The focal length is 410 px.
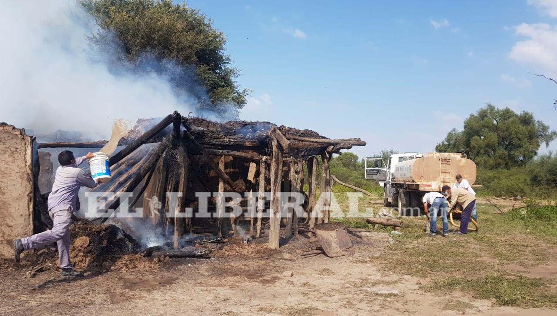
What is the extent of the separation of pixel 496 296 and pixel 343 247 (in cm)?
350

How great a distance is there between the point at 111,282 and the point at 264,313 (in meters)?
2.54

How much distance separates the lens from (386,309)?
5.36 m

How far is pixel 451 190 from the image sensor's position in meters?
11.9

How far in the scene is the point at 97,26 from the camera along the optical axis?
17.7 meters

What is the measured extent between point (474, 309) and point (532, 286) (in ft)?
5.51

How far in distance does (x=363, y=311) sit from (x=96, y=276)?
4.07 m

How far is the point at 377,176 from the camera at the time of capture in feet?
69.8

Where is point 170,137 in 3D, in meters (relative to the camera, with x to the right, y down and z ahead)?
(-2.11, -0.40, 7.98)

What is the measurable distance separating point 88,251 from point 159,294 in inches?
72.2

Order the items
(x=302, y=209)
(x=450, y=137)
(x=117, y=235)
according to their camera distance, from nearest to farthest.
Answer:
(x=117, y=235) < (x=302, y=209) < (x=450, y=137)

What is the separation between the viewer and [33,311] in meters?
4.85

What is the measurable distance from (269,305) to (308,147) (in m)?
4.96

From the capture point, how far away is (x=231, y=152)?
934cm

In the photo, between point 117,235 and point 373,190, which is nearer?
point 117,235

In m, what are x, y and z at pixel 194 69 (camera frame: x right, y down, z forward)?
(-3.74, -3.94, 18.17)

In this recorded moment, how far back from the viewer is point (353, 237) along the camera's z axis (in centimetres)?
1080

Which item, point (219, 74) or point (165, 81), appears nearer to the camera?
point (165, 81)

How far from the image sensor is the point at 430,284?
6.54 meters

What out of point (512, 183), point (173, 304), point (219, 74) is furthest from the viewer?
point (512, 183)

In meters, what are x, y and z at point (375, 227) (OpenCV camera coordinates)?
(2.96, 2.12, 12.43)

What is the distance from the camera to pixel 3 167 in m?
6.53

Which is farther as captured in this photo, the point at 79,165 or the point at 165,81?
the point at 165,81
